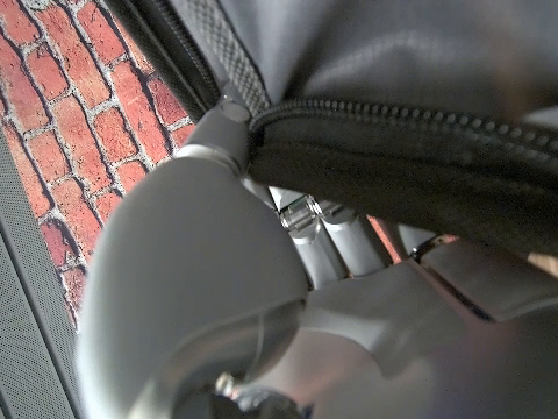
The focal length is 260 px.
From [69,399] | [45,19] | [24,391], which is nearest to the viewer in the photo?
[45,19]

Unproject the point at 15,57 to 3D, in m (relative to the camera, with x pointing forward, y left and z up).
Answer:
(0.549, 0.502, 0.267)

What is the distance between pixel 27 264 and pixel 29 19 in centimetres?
103.5

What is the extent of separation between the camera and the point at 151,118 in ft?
1.72

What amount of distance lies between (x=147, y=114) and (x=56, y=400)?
4.129ft

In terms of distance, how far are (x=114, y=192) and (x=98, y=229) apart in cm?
7.9

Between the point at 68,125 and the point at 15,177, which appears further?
the point at 15,177

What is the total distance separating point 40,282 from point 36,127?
37.77 inches

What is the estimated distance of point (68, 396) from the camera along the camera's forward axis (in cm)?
116.7

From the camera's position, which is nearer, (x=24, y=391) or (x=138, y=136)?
(x=138, y=136)

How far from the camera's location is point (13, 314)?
1087mm

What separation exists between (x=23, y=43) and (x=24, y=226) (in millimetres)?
979

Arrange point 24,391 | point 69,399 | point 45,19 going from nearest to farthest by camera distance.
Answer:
1. point 45,19
2. point 24,391
3. point 69,399

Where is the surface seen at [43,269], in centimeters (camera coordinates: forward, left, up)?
(123.3, 103.5, -24.5)

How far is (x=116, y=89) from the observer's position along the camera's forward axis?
1.736 feet

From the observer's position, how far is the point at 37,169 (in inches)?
21.98

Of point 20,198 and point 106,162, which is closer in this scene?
point 106,162

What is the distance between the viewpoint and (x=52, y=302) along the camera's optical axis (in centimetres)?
122.5

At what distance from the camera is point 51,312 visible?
47.57 inches

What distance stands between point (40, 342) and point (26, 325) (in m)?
0.09

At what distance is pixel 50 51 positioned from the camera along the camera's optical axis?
21.11 inches

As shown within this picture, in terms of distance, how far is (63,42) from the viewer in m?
0.53

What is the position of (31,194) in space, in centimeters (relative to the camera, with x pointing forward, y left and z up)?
(56.3, 49.1, 2.6)
